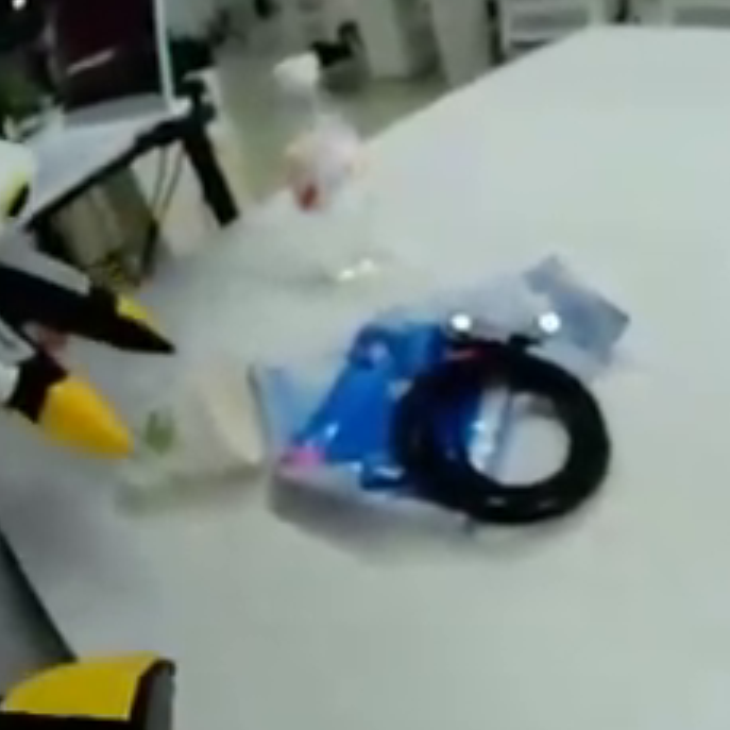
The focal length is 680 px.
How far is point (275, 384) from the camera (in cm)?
39.9
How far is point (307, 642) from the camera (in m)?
0.28
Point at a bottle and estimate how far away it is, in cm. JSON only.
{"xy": [323, 151], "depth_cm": 47.4}
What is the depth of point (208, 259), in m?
0.65
